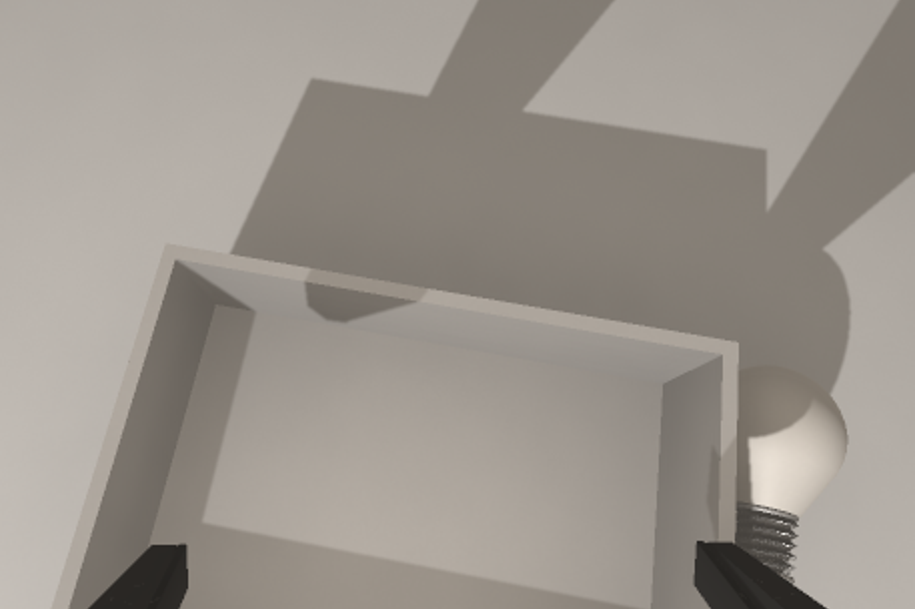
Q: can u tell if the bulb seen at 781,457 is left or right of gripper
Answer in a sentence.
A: From the hand's current position, the bulb seen at 781,457 is to the right.
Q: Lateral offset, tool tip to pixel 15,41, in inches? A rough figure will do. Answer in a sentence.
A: Taken left-right from the claw, pixel 15,41 is located 4 in left.
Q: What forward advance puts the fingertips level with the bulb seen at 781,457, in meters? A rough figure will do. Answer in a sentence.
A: In the pointing direction, the distance still to close between the jaws and the bulb seen at 781,457 is 0.02 m.
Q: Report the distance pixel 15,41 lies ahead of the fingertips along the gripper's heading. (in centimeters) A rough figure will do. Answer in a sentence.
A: Along the tool axis, pixel 15,41 sits beyond the tool tip by 10 cm.
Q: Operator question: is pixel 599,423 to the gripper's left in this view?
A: No
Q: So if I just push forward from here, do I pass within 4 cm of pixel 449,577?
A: Yes
